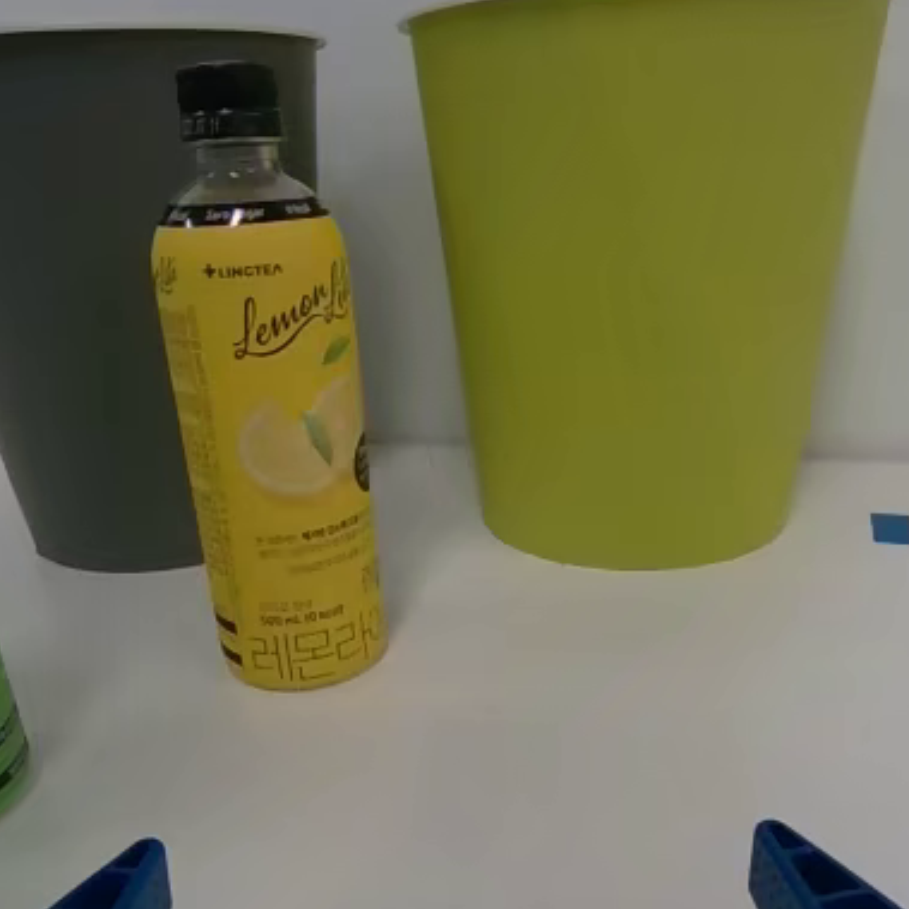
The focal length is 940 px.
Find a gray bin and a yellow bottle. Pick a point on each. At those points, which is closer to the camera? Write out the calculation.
Gray bin: at (39, 195), depth ≈ 36.7 cm
Yellow bottle: at (255, 303), depth ≈ 28.4 cm
Compare the depths: 28.4 < 36.7
Closer: yellow bottle
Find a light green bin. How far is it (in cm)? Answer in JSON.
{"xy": [643, 238], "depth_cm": 35.5}
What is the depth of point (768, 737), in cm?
30.8
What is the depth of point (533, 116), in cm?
34.4
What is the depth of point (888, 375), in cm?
52.6
